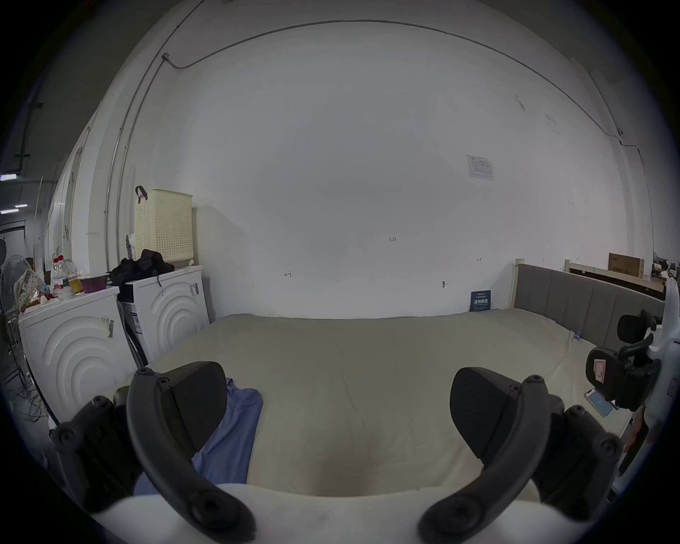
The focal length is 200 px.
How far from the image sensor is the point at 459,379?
0.259ft

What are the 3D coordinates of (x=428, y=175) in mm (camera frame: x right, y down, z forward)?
(551, -611, 1091)

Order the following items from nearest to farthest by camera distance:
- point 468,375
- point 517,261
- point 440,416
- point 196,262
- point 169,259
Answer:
1. point 468,375
2. point 440,416
3. point 169,259
4. point 517,261
5. point 196,262

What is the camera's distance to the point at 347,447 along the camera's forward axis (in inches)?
13.45

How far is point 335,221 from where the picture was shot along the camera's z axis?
45.98 inches

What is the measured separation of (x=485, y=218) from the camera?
1.102 m

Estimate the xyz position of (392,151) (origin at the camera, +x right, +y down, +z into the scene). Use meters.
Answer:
(0.325, -0.755, 1.082)

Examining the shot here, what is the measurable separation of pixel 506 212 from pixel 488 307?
0.704 m

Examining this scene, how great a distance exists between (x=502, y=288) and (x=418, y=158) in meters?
1.088

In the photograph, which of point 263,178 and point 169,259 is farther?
point 263,178

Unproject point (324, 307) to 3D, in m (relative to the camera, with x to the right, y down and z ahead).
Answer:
(-0.102, 0.220, 1.242)

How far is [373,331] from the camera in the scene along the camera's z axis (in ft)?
3.281

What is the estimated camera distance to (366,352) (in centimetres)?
78.4

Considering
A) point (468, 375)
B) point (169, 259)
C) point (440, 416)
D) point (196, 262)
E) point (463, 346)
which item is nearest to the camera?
point (468, 375)

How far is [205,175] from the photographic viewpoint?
1.163 m

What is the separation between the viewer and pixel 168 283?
830mm

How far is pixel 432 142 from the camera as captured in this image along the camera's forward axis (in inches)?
41.37

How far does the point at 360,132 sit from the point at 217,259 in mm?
1291

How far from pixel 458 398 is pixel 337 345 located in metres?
0.830

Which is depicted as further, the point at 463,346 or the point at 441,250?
the point at 441,250

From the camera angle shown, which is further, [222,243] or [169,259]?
[222,243]

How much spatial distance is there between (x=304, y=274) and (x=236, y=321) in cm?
52.4

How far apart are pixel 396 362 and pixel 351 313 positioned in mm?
567
